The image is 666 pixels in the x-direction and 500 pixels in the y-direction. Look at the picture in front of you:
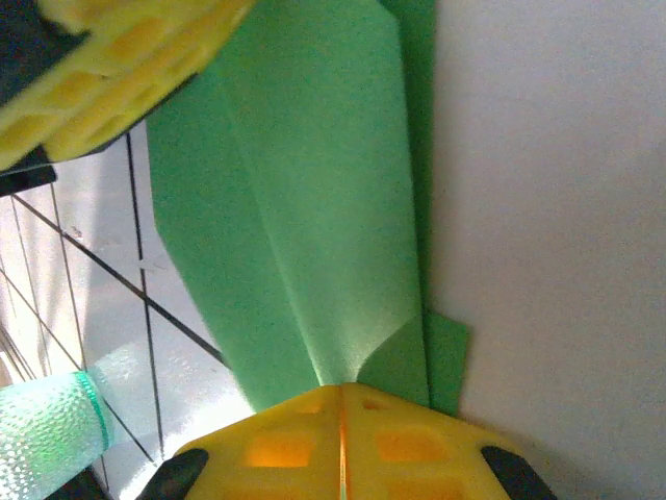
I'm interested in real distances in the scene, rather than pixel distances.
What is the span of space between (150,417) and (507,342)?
0.604ft

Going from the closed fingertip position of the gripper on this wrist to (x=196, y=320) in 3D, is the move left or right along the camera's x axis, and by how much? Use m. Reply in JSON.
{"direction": "left", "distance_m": 0.048}

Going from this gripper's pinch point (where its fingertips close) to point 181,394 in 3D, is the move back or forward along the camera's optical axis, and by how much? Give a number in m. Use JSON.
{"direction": "forward", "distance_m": 0.069}

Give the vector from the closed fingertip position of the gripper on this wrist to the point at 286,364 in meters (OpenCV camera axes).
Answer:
(-0.014, -0.006, 0.014)

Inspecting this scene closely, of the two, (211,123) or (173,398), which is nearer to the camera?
(211,123)

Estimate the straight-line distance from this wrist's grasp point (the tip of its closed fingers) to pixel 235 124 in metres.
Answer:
0.069

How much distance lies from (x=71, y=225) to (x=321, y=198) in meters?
0.181

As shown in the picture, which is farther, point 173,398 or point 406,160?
point 173,398

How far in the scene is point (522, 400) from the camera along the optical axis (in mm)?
66

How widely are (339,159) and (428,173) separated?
17 millimetres

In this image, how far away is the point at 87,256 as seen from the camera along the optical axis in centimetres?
20.1

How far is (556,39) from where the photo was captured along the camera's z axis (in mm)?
52

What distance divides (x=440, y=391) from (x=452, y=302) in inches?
0.72

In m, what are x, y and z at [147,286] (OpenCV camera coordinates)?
(-0.072, 0.013, 0.159)

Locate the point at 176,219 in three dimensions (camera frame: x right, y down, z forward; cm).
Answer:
(-4.8, -1.1, 12.6)

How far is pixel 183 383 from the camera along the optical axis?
0.158 meters

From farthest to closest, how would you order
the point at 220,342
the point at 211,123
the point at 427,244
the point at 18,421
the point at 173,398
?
the point at 18,421 → the point at 173,398 → the point at 220,342 → the point at 211,123 → the point at 427,244

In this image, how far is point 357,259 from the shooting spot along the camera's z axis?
8.0 cm

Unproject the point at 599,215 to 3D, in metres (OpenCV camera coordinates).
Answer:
(0.035, -0.005, 0.053)

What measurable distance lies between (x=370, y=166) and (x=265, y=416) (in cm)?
4.9

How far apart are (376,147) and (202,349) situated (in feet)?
0.328

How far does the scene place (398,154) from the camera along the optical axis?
0.069 metres

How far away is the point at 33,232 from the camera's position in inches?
10.51

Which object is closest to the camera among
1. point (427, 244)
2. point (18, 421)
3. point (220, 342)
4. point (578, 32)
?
point (578, 32)

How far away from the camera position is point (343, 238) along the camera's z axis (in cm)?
8.1

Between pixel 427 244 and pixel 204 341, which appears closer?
pixel 427 244

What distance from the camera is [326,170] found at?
0.079 meters
